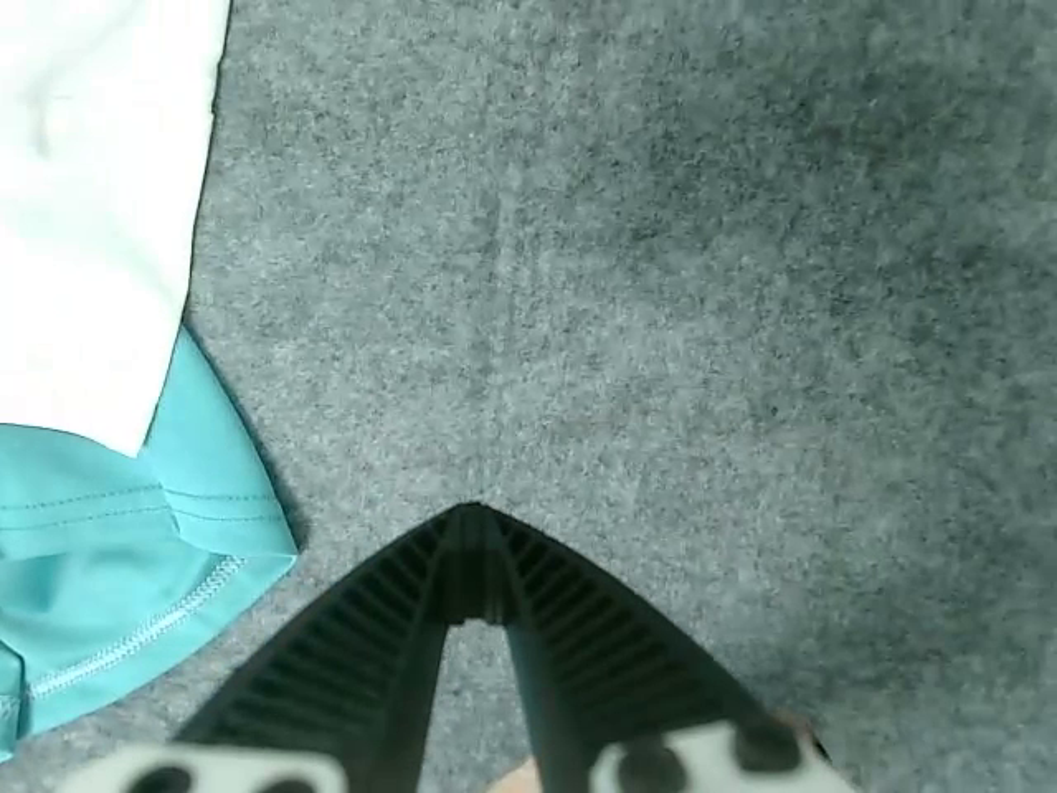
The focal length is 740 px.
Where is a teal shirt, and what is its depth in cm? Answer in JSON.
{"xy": [116, 562], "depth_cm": 24.1}
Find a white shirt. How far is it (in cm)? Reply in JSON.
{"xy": [91, 215], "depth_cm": 20.5}
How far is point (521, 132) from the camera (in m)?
0.204
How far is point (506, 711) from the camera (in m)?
0.253
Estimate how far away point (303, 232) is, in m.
0.214
